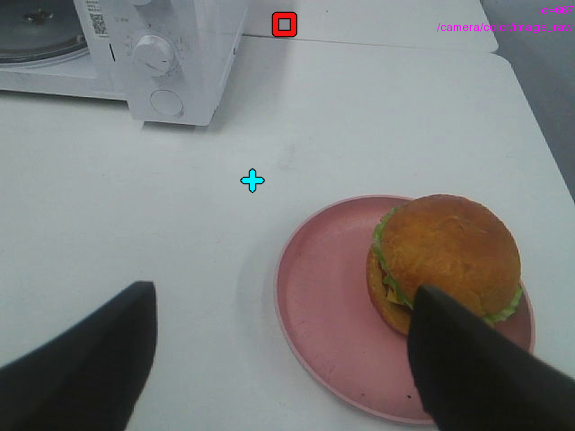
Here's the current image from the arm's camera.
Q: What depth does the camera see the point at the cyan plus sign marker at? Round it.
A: approx. 49 centimeters
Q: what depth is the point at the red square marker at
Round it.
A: approx. 70 centimeters
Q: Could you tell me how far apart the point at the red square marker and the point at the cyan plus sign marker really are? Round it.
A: approx. 33 centimeters
